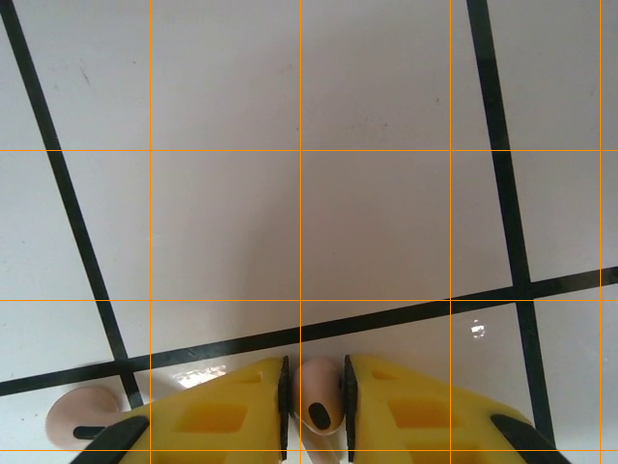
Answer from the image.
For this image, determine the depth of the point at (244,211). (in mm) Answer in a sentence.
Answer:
The camera is separated from the point at (244,211) by 88 millimetres.
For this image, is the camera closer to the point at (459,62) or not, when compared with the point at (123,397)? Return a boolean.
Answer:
true
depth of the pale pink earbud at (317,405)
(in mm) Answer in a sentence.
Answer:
In this image, the depth of the pale pink earbud at (317,405) is roughly 87 millimetres.
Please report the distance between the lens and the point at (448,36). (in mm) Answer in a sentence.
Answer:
Judging by eye, the point at (448,36) is 78 millimetres from the camera.
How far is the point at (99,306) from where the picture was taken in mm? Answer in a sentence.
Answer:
The camera is separated from the point at (99,306) by 96 millimetres.
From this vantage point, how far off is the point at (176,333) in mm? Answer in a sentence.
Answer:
The distance between the lens and the point at (176,333) is 95 millimetres.
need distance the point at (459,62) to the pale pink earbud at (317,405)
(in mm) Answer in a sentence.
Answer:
The distance of the point at (459,62) from the pale pink earbud at (317,405) is about 81 millimetres.
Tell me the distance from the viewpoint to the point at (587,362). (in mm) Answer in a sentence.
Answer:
Along the camera's viewing axis, the point at (587,362) is 87 millimetres out.
